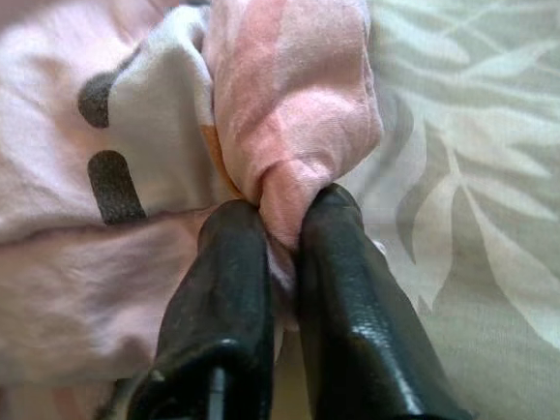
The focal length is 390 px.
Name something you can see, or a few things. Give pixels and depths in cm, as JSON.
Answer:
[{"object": "pink blanket", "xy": [291, 110], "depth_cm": 8.5}]

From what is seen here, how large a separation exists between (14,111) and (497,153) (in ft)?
0.472

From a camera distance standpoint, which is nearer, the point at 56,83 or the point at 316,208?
the point at 316,208

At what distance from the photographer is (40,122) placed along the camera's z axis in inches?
4.10

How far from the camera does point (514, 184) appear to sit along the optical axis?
115mm

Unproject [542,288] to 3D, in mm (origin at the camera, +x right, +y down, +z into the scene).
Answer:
(68, 20, 101)

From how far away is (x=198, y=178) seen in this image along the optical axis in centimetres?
9.5

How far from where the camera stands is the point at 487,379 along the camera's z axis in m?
0.097

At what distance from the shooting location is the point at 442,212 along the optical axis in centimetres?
11.4

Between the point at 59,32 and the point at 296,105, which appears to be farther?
the point at 59,32

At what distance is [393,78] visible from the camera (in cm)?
13.8

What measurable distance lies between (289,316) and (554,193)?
86 mm

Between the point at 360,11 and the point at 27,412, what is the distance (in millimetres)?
178

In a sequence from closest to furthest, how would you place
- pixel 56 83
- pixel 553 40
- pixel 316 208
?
pixel 316 208 < pixel 56 83 < pixel 553 40

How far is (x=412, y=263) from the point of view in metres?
0.113

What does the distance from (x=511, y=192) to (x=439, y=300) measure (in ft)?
0.129

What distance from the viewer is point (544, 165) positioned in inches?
4.56

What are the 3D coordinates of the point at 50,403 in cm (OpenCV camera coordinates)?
(-8.5, 7.1, 14.1)
